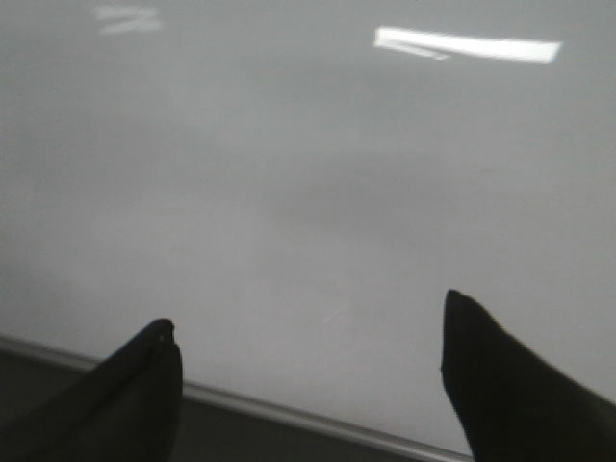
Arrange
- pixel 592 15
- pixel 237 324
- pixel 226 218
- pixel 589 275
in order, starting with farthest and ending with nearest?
pixel 237 324
pixel 226 218
pixel 589 275
pixel 592 15

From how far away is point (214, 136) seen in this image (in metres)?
0.36

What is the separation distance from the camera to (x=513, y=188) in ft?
1.06

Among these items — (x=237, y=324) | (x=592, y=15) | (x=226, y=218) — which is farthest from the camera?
(x=237, y=324)

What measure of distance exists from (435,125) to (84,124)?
0.894 ft

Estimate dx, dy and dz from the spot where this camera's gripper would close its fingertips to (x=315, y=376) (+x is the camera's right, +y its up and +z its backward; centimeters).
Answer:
(0.6, -10.7, -30.4)

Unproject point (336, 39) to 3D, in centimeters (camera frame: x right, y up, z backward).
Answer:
(2.1, 11.9, -31.5)

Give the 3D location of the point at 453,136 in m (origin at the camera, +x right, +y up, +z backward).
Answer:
(0.100, 0.056, -0.320)

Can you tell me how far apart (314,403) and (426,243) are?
7.46 inches

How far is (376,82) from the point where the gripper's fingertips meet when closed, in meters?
0.24

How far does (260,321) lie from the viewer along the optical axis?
413 mm

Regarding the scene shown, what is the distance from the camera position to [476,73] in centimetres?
30.4

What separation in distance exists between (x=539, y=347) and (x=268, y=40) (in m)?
0.30

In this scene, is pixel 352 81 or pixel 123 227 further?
pixel 123 227

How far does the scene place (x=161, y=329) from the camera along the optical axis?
0.341 ft

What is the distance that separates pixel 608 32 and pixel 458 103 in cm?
9.1

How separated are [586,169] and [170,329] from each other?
29.8 centimetres

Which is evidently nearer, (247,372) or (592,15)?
(592,15)

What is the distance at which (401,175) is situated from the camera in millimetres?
337

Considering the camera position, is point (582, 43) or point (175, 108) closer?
point (582, 43)

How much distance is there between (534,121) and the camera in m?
0.31

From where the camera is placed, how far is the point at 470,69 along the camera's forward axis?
0.30 m

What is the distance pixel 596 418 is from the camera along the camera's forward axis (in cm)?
6.9

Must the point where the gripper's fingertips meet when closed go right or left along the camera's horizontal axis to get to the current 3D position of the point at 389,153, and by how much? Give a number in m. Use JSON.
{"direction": "right", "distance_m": 0.056}

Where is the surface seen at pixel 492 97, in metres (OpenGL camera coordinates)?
(0.120, 0.078, -0.307)

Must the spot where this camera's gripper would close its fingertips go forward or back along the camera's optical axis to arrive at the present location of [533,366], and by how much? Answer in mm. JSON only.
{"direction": "back", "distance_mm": 31}

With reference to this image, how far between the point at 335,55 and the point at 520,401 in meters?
0.28
